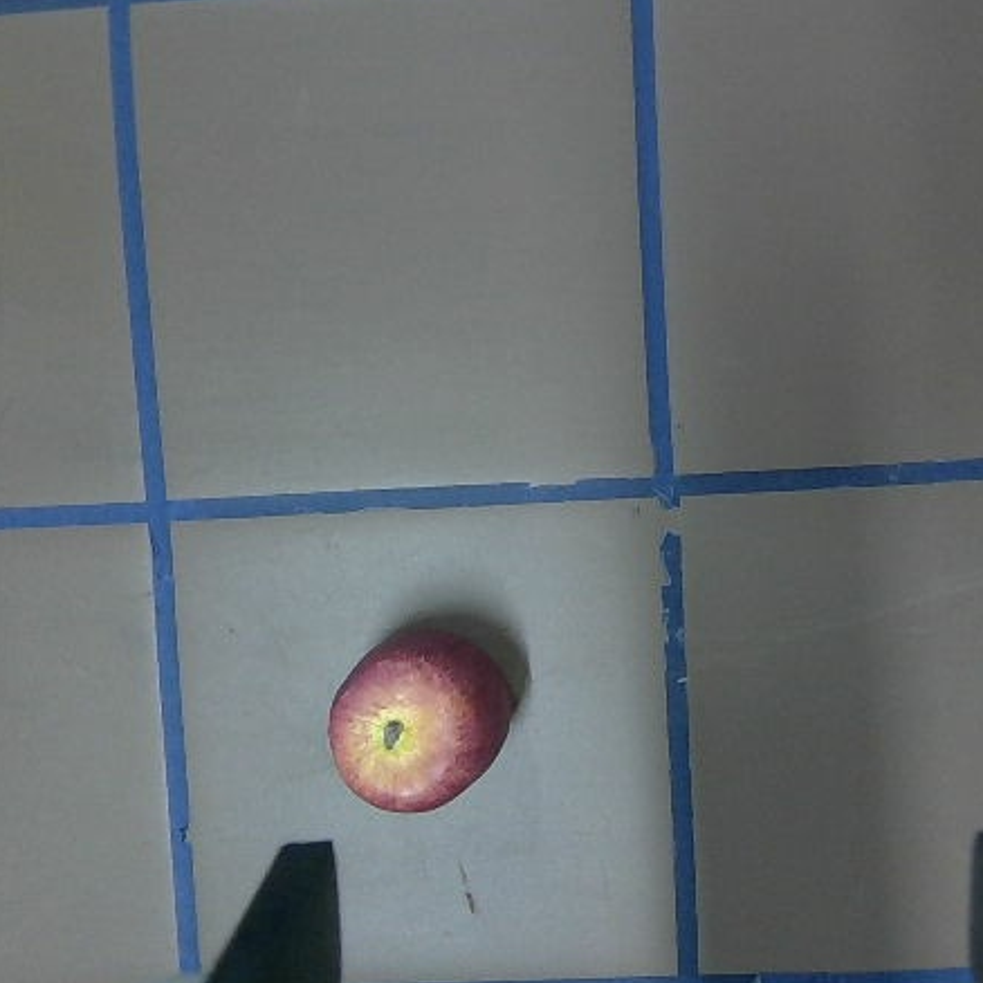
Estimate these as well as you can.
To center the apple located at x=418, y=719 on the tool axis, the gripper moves 7.7 centimetres left and 7.1 centimetres down.
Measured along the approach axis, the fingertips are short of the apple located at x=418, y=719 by 26.8 centimetres.
